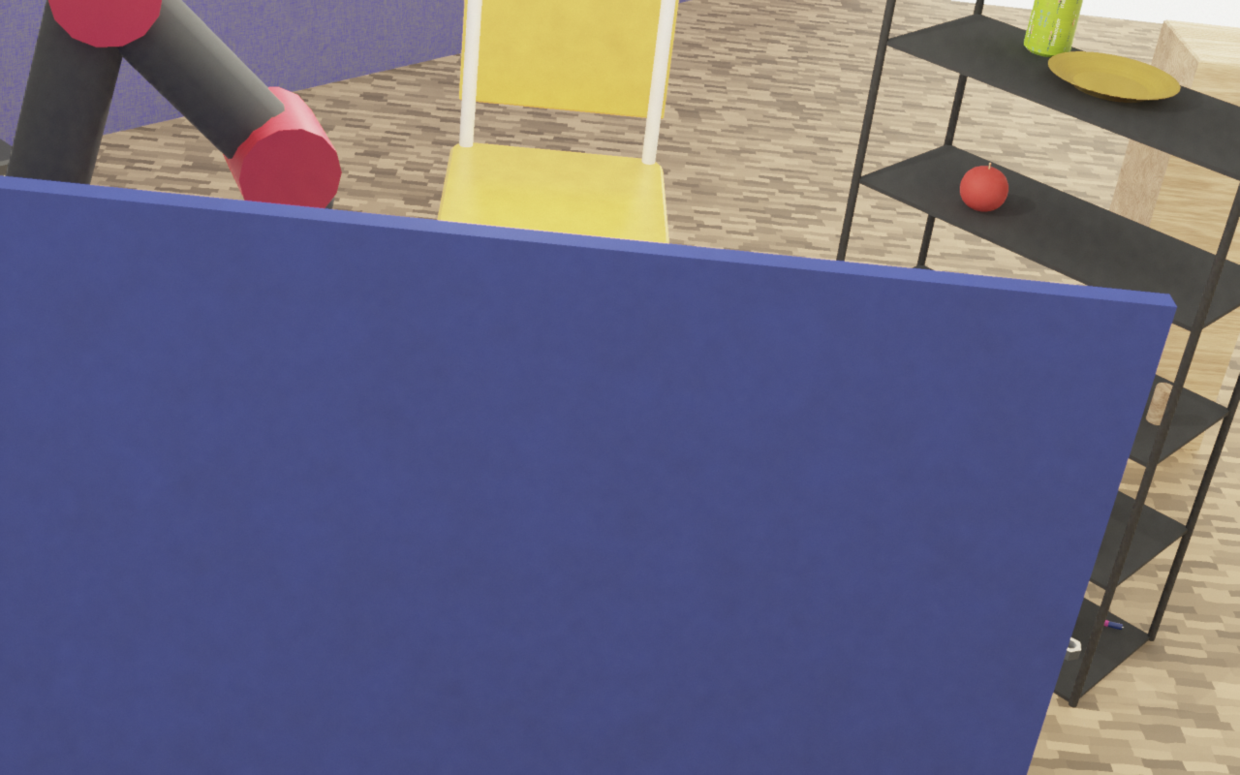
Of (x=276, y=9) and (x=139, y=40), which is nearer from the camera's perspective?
(x=139, y=40)

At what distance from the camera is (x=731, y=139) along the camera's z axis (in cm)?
477.2

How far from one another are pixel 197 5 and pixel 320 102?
1.522 feet

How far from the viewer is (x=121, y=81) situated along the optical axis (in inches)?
169.38

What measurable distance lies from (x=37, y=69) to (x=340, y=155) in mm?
2851

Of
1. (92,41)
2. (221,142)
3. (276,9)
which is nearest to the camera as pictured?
(92,41)

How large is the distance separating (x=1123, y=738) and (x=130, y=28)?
77.98 inches

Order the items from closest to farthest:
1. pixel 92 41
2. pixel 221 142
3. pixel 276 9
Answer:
pixel 92 41, pixel 221 142, pixel 276 9

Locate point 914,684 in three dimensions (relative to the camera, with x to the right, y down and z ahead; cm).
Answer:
(24.9, 25.2, 138.5)

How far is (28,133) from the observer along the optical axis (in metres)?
1.576

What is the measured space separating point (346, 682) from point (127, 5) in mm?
659

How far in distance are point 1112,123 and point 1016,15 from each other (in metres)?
3.926

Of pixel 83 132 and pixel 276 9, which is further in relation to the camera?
pixel 276 9

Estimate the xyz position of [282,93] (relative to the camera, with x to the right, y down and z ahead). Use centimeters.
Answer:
(-34.8, -30.3, 168.3)

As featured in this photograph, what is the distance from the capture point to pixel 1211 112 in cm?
249.0

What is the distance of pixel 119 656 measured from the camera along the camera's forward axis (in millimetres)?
1379

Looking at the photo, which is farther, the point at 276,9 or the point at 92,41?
the point at 276,9

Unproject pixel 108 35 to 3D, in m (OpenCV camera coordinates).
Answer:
(-0.478, -0.329, 1.524)

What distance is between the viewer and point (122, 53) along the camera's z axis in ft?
5.144

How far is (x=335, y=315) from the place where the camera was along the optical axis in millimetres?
1207

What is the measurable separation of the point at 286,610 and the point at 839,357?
50.4 centimetres

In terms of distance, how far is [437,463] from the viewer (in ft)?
4.179

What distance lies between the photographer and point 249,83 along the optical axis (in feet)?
5.289
